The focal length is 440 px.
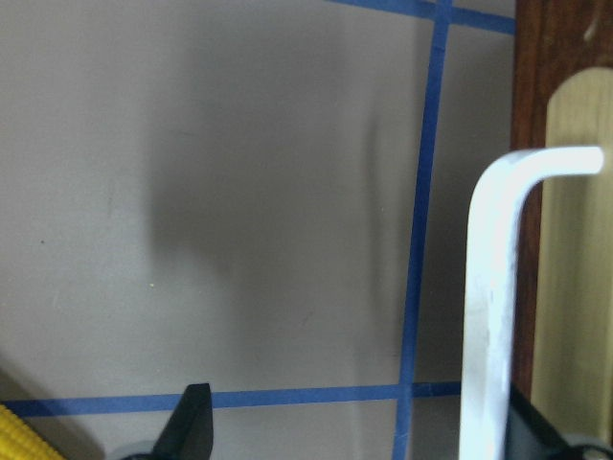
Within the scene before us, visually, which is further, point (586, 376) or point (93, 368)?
point (93, 368)

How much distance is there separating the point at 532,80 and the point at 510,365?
12.2 cm

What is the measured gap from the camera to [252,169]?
9.93 inches

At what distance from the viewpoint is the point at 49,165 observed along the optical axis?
227mm

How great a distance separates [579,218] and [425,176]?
0.142m

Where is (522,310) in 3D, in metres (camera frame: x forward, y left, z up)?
(0.168, -0.081, -0.030)

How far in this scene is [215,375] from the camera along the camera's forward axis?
263 millimetres

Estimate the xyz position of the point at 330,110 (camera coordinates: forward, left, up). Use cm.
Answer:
(25.9, -1.3, 7.1)

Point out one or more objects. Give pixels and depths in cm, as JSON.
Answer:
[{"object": "white metal handle", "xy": [488, 287], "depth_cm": 13.0}]

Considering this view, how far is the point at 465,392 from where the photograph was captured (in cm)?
13.6

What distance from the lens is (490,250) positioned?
13.0 centimetres

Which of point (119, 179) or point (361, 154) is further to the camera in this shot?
point (361, 154)

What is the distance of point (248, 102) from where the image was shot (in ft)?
0.810

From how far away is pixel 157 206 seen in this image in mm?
242

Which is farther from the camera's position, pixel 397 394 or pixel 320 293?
pixel 397 394

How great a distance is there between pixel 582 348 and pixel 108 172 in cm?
22.4

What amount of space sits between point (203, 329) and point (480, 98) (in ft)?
0.729

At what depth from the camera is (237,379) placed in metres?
0.266
